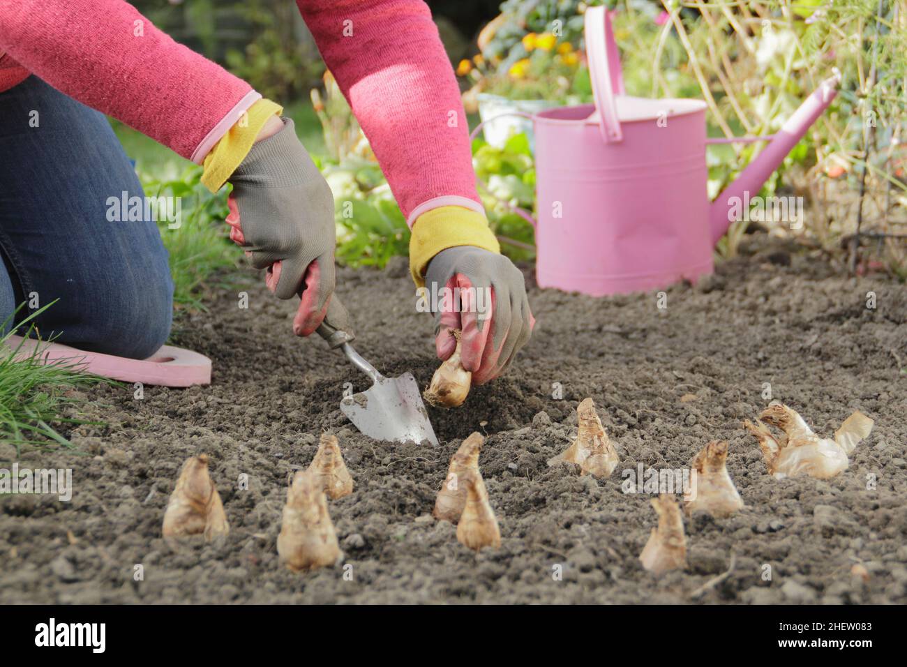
Q: For this image, determine the depth of the yellow cuff near (236, 144). (in feet) No need to be exact. Reply in plain English.
A: The yellow cuff near (236, 144) sits 4 ft from the camera.
Q: From the camera, how far is the metal trowel? (in feet) No need to be exact. Reply in plain English.
A: The metal trowel sits 5 ft from the camera.
Q: Under 2 ft from the camera, the gardening glove near (287, 223)? Reply YES or NO.
A: NO
Q: Figure out whether pixel (17, 395) or pixel (311, 560) is nearer the camera. Reply in plain English.
A: When pixel (311, 560) and pixel (17, 395) are compared by distance to the camera, the closer is pixel (311, 560).
Q: 3 ft — is pixel (238, 137) closer than that to the camera? Reply YES or NO.
A: NO
Q: the camera and pixel (114, 265) less than 2.3 ft apart? Reply YES or NO.
A: NO
